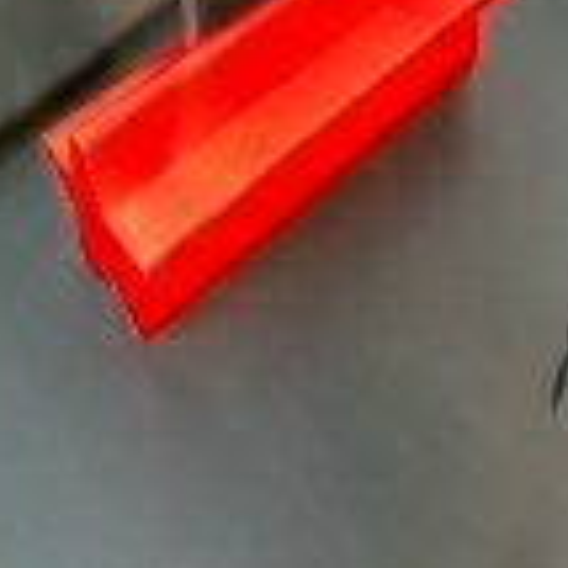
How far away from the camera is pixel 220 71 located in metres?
0.163

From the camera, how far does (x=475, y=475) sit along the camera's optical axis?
5.90 inches

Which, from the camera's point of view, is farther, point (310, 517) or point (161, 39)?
point (161, 39)

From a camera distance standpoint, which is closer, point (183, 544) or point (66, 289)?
point (183, 544)

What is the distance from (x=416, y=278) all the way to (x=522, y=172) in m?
0.036

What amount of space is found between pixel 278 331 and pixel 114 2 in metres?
0.075

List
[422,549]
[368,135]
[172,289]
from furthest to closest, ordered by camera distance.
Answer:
[368,135] > [172,289] > [422,549]

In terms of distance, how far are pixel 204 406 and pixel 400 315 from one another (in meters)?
0.042

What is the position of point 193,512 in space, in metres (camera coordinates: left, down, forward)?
(0.016, 0.031, 0.148)

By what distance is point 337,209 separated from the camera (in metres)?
0.183

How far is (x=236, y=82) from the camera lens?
16.6 cm

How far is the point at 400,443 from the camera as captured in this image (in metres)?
0.154

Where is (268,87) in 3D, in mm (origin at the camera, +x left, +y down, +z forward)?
(3, -30, 171)

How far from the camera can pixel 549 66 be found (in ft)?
0.674

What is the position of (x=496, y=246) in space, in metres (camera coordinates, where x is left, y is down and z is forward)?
(-0.046, -0.006, 0.177)

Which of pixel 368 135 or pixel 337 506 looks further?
pixel 368 135

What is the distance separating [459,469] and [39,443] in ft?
0.254

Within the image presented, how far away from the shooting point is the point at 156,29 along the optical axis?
207 mm

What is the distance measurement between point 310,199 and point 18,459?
7.3cm

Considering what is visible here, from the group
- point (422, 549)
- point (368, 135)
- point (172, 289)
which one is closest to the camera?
point (422, 549)

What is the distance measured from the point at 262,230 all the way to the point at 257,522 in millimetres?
51

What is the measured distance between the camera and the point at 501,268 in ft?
0.570

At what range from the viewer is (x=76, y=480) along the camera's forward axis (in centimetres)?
15.1
